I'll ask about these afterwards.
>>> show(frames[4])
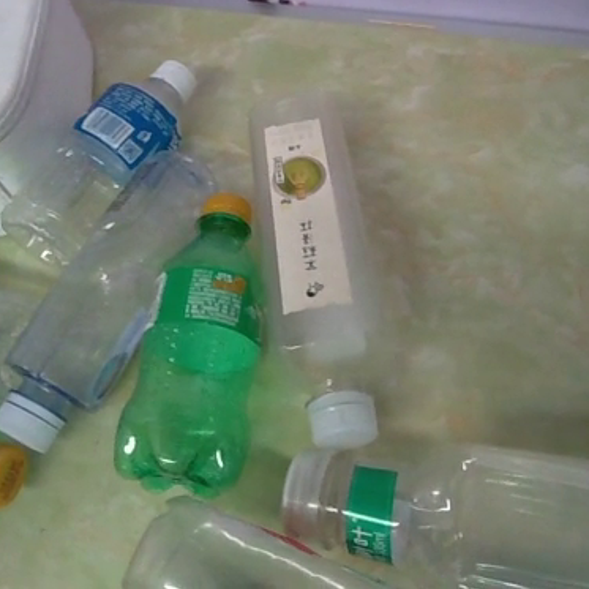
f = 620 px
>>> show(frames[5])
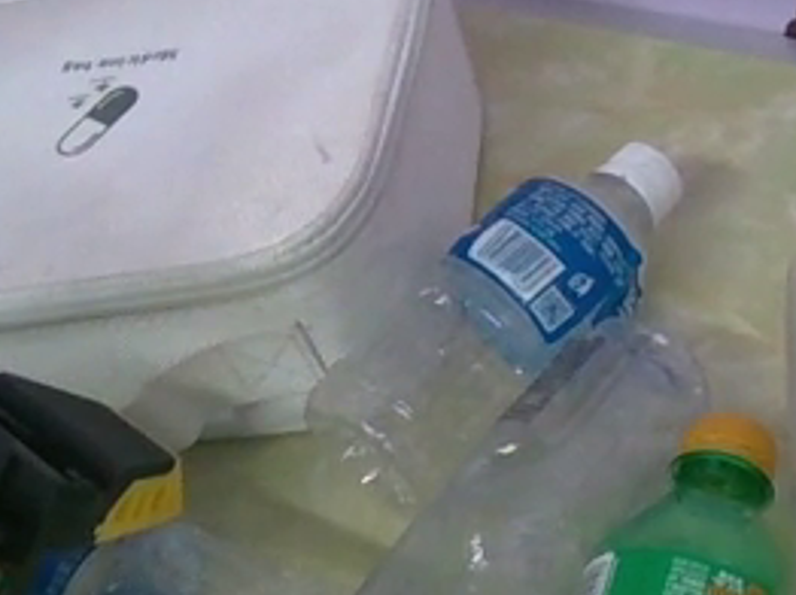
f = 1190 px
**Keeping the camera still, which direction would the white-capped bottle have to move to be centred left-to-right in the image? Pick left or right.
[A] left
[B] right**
A

